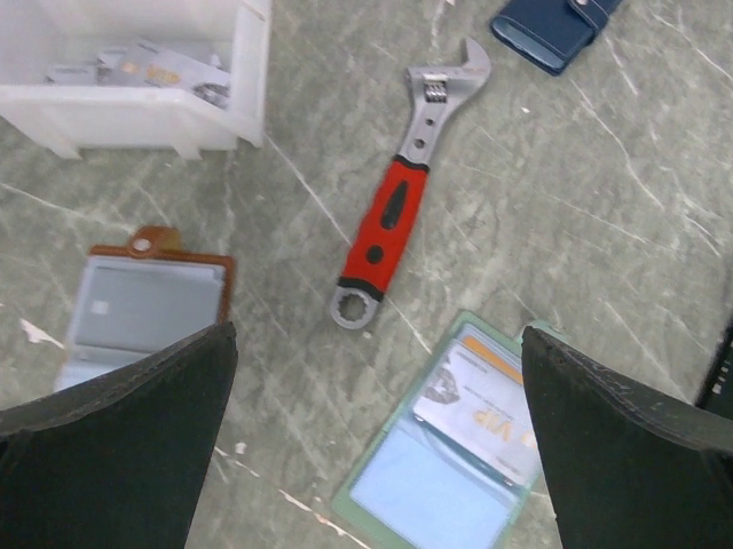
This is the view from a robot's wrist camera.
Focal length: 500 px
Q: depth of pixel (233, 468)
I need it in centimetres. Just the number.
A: 32.7
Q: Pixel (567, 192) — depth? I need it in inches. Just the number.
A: 14.9
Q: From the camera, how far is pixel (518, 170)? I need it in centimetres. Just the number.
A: 38.2
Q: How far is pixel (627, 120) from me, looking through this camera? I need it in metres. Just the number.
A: 0.394
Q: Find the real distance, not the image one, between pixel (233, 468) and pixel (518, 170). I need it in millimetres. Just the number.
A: 298
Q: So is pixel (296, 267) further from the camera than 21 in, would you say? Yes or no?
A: no
